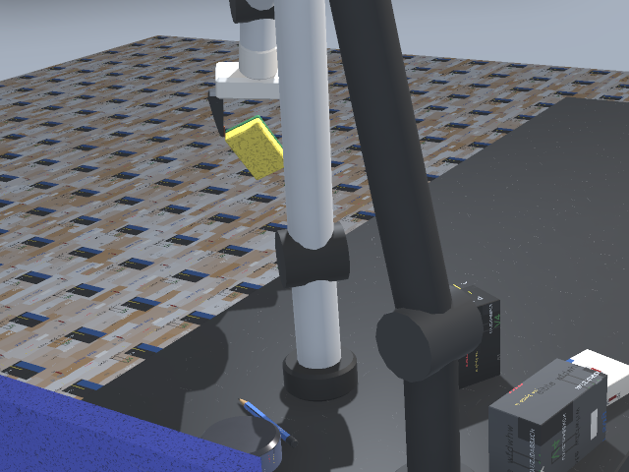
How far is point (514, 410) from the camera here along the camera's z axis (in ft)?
3.53

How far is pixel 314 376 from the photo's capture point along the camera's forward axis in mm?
1264

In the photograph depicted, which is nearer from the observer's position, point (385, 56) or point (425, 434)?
point (385, 56)

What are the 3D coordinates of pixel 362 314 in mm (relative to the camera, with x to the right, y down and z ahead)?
(64, 106, 1488)

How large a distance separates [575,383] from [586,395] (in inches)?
0.70

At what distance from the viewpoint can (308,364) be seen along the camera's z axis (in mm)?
1280

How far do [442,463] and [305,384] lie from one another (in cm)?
28.6

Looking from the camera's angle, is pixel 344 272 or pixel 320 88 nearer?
pixel 320 88

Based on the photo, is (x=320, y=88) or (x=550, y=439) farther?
(x=320, y=88)

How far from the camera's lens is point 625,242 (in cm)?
165.9

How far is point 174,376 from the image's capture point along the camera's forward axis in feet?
4.46

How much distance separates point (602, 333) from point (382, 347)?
0.50 meters

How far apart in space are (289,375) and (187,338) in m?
0.22

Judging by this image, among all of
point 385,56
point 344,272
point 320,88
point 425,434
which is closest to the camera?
point 385,56

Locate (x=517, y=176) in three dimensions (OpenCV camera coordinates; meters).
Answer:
(0.367, -0.107, 1.979)

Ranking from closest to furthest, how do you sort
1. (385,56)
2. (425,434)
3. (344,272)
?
1. (385,56)
2. (425,434)
3. (344,272)

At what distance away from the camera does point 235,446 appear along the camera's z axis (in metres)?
1.13

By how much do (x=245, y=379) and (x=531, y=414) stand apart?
0.40m

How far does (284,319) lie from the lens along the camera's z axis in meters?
1.49

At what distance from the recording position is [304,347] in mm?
1274

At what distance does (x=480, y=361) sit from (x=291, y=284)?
0.24 metres

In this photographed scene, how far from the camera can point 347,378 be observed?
1.28 m

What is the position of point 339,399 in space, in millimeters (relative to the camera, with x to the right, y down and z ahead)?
(29, 190, 1278)
